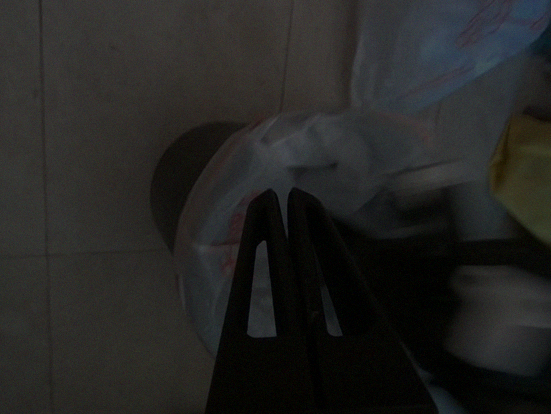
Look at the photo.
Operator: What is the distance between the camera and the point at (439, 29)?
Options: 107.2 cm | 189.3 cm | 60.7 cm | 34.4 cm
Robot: 60.7 cm
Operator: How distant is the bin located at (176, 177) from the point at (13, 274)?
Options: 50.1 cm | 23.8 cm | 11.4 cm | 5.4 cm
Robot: 23.8 cm
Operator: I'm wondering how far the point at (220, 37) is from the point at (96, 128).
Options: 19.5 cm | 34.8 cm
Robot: 19.5 cm
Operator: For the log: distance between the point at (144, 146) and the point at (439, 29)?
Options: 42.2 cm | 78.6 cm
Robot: 42.2 cm
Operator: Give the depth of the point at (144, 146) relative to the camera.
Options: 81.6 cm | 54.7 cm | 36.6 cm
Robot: 54.7 cm
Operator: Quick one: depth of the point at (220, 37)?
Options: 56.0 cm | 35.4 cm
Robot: 56.0 cm
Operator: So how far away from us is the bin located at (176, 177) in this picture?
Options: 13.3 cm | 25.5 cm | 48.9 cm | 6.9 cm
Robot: 48.9 cm
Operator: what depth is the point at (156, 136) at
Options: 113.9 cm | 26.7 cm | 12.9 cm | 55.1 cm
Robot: 55.1 cm
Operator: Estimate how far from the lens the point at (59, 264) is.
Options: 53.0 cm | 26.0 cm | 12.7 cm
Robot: 53.0 cm
